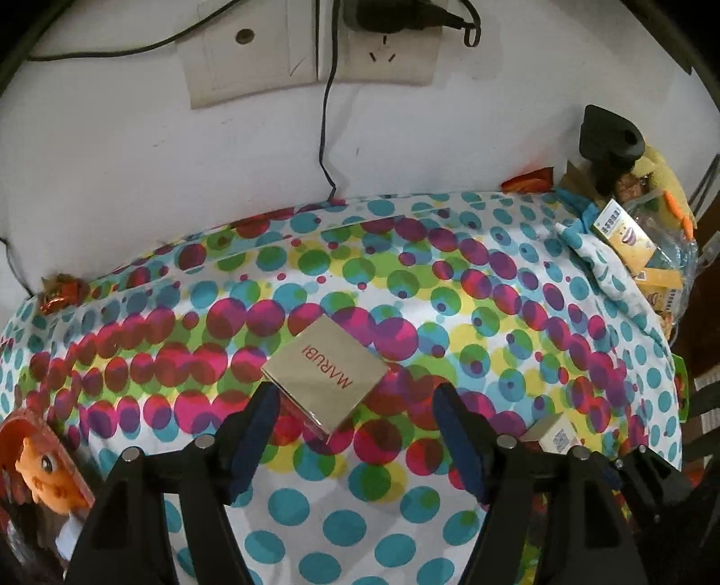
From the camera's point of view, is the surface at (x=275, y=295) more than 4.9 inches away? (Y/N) Y
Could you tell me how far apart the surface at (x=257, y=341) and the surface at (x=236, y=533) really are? ~13.0 centimeters
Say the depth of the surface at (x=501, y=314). ~19.4 centimeters
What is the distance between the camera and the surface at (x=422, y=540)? ~11.9 centimeters
